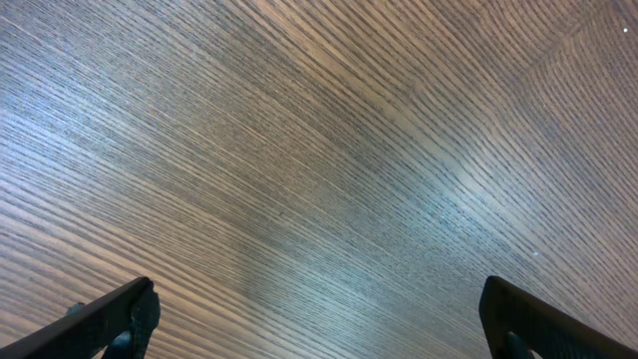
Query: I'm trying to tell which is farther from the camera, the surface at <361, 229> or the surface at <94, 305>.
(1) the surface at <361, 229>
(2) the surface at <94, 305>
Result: (1) the surface at <361, 229>
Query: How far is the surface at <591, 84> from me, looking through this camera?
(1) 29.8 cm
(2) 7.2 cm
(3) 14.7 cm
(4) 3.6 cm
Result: (3) 14.7 cm
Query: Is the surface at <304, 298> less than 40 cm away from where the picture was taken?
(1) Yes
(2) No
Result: (1) Yes
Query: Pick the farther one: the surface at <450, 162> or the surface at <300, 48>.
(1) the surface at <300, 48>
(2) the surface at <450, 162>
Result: (2) the surface at <450, 162>
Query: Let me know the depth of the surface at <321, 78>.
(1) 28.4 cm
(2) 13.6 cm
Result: (2) 13.6 cm
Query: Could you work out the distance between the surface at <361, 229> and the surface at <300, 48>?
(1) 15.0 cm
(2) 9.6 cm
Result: (2) 9.6 cm
